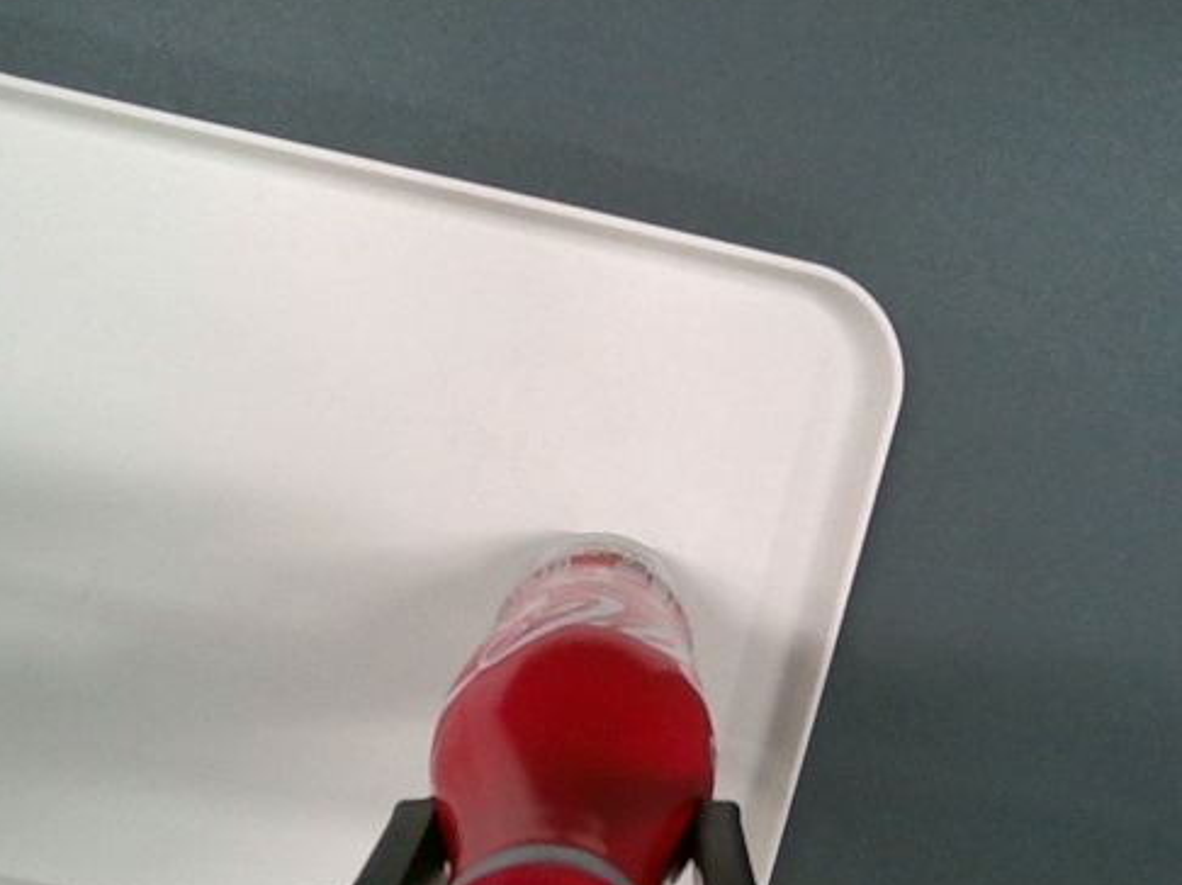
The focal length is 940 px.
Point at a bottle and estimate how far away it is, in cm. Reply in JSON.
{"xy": [572, 759], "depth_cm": 14.8}
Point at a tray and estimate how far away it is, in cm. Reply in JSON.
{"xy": [210, 416], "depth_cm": 28.5}
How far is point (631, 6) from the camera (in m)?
0.27
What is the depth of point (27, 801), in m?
0.30
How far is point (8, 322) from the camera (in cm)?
27.9
